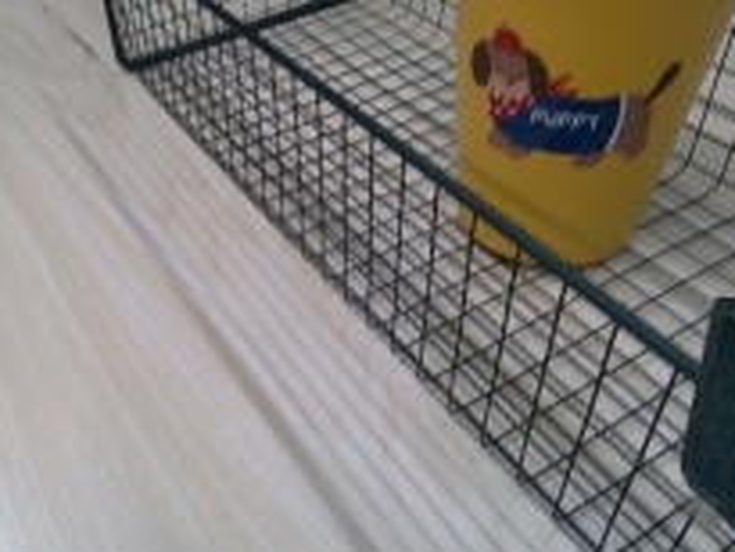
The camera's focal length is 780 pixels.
As the crow flies, point (704, 170) to the cup at pixel (604, 44) is 129 millimetres.
The camera's distance to the cup at pixel (604, 44) comes out to 206 millimetres.
The Euclidean distance from point (202, 370) to point (536, 98) measures 125 millimetres.
For point (704, 170) versus point (324, 471), the deeper object is point (704, 170).
The scene depth at point (536, 98) is 223 millimetres.
